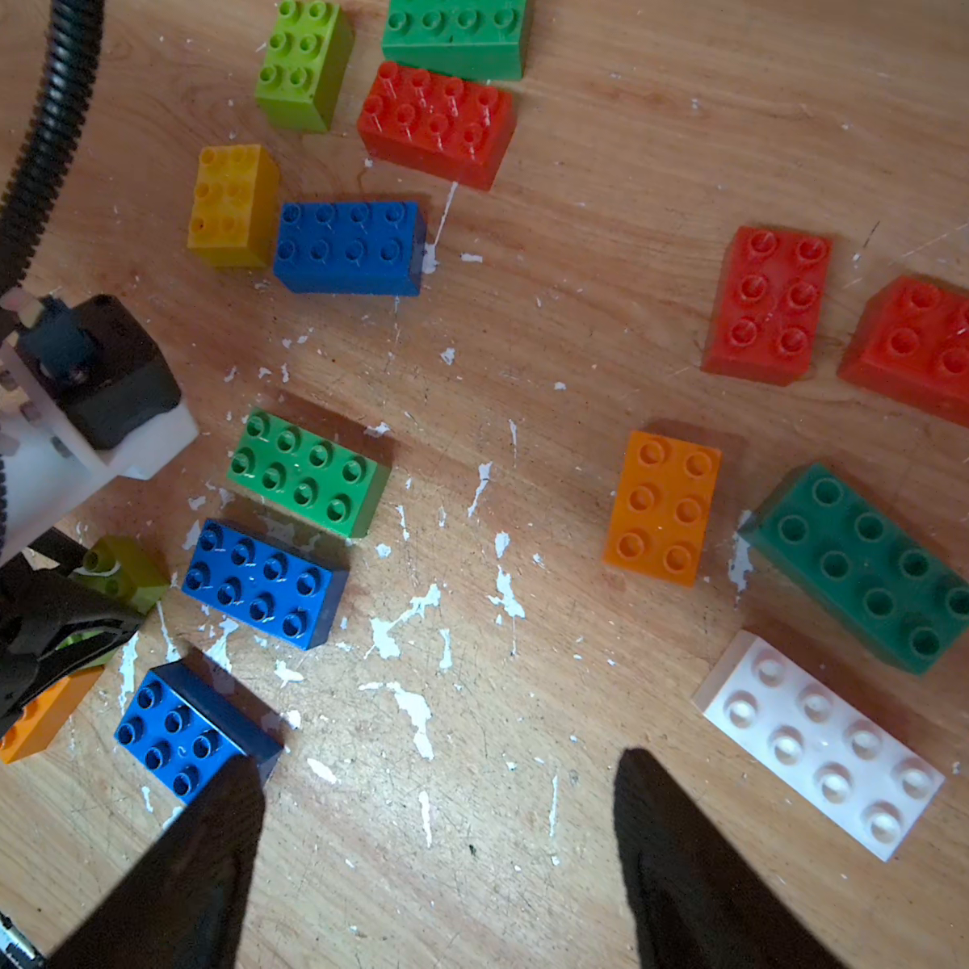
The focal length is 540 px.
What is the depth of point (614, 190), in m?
0.237
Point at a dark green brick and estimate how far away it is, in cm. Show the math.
Position in the image: (866, 567)
Endpoints: (826, 609), (898, 526)
Apparent span = √((898 - 826)² + (609 - 526)²) = 110 px
Real span ≈ 3.5 cm
Depth = focal length · real span / apparent span = 540 · 3.5 / 110 = 17.2 cm
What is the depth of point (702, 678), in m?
0.205
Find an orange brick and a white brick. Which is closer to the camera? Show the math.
Orange brick: pixel (664, 506), depth ≈ 19.7 cm
White brick: pixel (818, 744), depth ≈ 17.7 cm
Depths: 17.7 < 19.7
Closer: white brick
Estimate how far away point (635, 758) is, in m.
0.095
